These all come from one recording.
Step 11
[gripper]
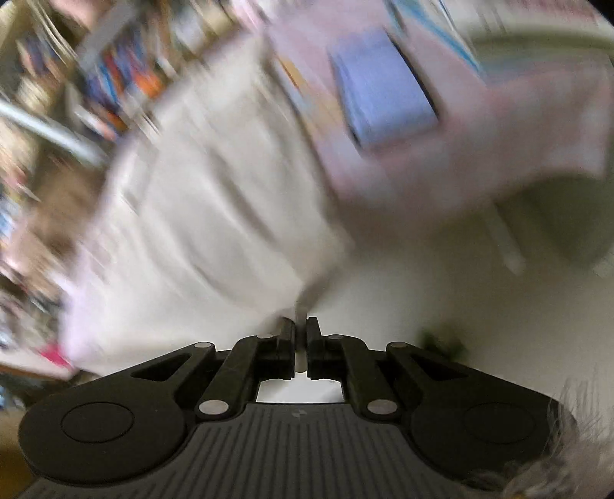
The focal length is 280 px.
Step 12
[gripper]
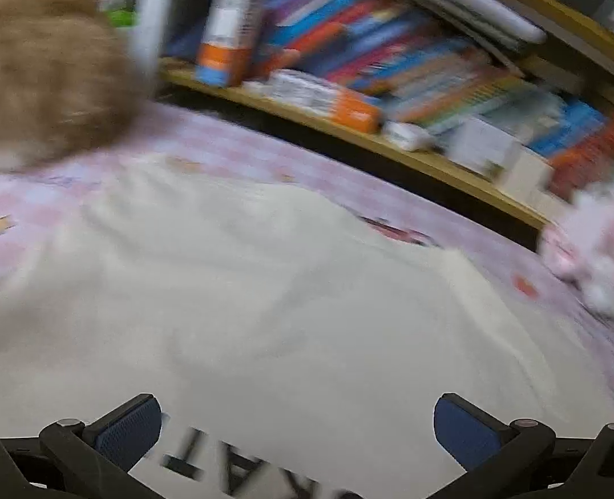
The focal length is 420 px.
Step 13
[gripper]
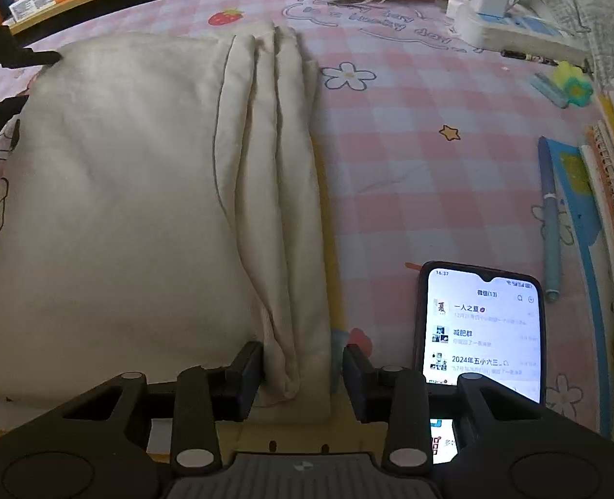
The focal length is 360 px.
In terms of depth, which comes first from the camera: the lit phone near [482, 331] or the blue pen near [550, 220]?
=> lit phone
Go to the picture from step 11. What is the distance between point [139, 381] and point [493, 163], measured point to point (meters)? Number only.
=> 0.241
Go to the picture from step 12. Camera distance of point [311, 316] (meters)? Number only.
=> 0.299
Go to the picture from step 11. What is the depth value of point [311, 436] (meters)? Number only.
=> 0.047
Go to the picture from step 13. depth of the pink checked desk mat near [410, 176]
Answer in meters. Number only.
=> 0.219
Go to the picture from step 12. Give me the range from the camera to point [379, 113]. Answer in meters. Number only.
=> 0.572
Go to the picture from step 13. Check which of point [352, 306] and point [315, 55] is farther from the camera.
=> point [315, 55]
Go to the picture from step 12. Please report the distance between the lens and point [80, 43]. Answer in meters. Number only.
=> 0.344
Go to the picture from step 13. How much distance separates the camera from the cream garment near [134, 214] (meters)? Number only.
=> 0.187
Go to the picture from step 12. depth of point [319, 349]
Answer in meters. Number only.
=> 0.276
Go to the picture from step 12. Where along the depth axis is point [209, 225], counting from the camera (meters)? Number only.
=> 0.347
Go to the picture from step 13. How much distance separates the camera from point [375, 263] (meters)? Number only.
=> 0.192
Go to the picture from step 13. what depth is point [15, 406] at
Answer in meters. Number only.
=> 0.146
